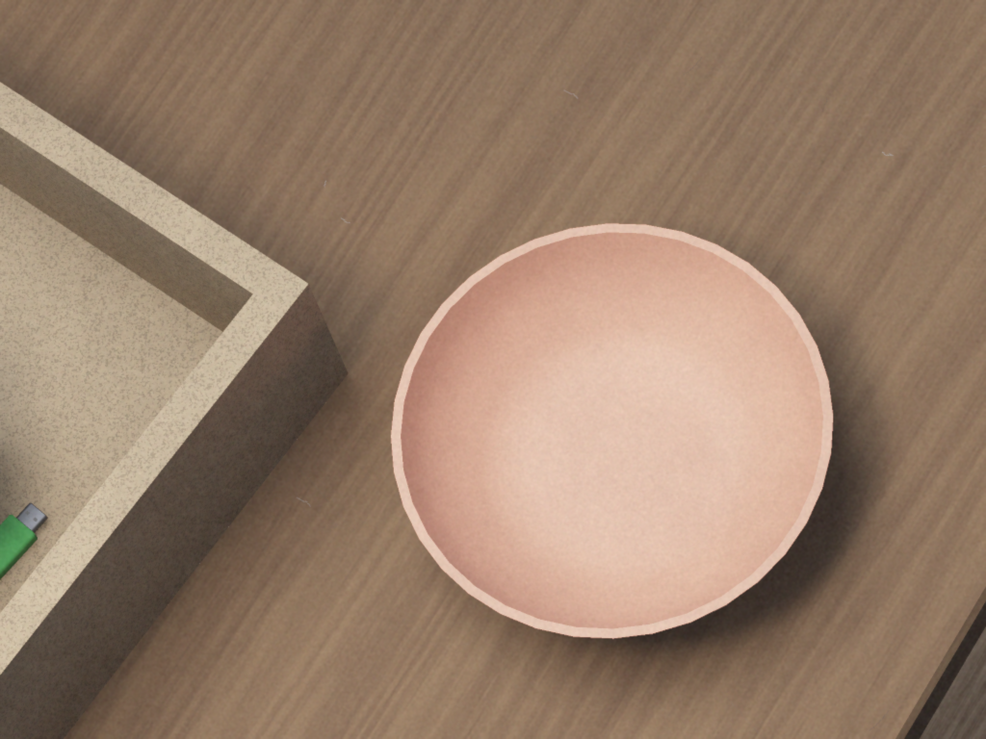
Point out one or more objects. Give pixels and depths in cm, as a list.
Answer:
- bowl [611,430]: 117.0 cm

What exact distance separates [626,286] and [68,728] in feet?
0.742

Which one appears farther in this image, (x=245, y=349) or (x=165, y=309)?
(x=165, y=309)

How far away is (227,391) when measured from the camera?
3.665ft

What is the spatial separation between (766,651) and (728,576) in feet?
0.097

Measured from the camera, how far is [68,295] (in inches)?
47.75

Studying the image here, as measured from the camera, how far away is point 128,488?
1107 millimetres

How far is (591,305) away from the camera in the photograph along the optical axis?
3.859 feet

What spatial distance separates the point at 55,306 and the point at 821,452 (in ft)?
0.869

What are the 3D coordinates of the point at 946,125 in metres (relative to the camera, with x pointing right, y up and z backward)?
(0.148, 0.080, -1.199)

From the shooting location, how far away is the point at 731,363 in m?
1.166

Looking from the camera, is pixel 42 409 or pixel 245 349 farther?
pixel 42 409

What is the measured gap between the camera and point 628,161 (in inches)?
47.58

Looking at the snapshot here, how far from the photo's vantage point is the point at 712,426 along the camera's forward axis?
1166 mm

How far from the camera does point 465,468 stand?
1163mm

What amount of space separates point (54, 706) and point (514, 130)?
0.247m

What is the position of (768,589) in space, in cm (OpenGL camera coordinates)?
(8.6, -6.9, -114.8)
